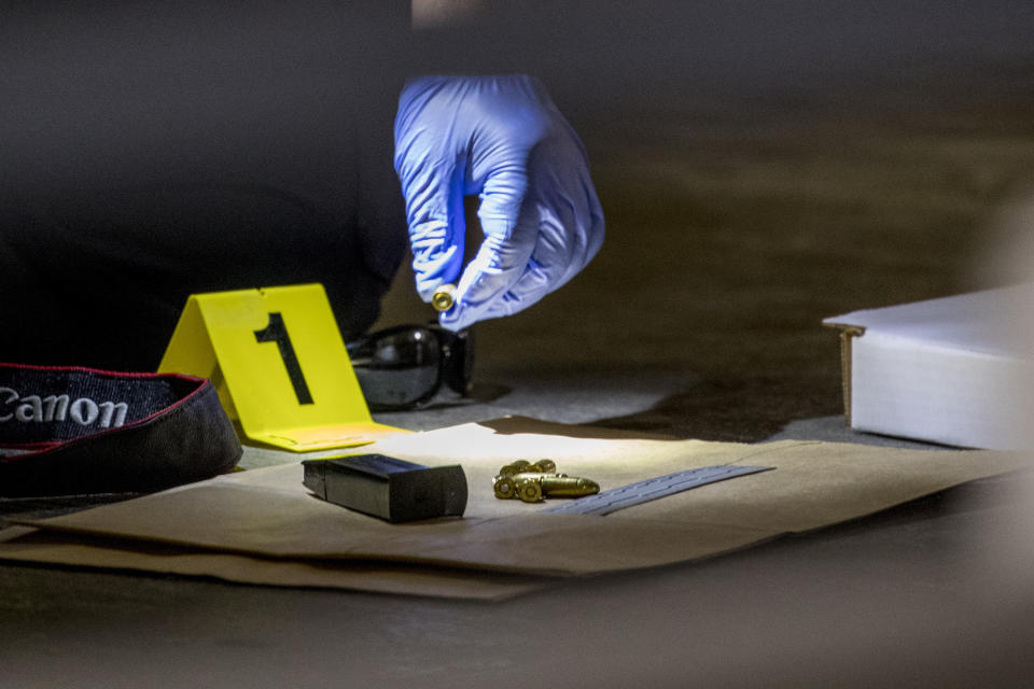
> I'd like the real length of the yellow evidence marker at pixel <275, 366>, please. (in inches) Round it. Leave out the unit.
5
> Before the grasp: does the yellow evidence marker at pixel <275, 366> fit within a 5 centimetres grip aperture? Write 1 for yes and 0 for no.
0
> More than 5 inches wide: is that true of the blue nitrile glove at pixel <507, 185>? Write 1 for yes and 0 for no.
0
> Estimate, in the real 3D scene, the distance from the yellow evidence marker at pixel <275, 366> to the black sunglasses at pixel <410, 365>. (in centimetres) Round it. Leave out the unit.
9
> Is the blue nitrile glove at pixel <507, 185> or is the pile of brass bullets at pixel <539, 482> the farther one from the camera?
blue nitrile glove
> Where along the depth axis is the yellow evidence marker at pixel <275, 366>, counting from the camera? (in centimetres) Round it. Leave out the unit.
121
